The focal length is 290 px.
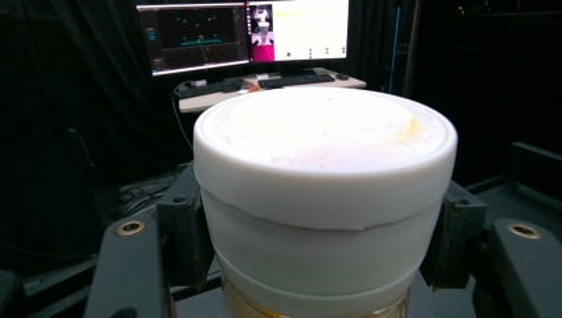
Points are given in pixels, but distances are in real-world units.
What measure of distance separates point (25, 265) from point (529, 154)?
1712 millimetres

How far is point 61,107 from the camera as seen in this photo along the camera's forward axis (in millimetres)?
1156

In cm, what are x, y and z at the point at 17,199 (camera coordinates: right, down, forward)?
(-104.4, 15.9, 113.2)

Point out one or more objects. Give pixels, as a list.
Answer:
- white lid (325, 164)

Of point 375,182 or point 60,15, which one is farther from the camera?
point 60,15

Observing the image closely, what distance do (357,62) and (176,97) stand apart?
1444mm

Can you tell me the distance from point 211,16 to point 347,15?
0.78 m

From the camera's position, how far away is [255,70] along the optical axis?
1.77 metres

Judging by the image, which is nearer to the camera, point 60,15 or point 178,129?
point 60,15

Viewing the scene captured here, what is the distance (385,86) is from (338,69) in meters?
0.61

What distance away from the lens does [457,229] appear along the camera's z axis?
0.07 metres

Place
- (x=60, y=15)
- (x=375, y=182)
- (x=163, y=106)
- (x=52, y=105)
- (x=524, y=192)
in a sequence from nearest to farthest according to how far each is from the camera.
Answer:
(x=375, y=182) < (x=524, y=192) < (x=52, y=105) < (x=60, y=15) < (x=163, y=106)

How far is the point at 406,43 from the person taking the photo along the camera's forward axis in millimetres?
2136

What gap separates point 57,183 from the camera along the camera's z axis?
119.3 centimetres

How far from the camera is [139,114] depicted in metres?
1.79

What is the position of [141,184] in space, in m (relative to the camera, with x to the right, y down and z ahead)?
(-0.998, 0.181, 2.043)

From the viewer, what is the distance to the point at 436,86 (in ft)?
4.30

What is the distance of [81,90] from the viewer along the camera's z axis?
1.51 meters
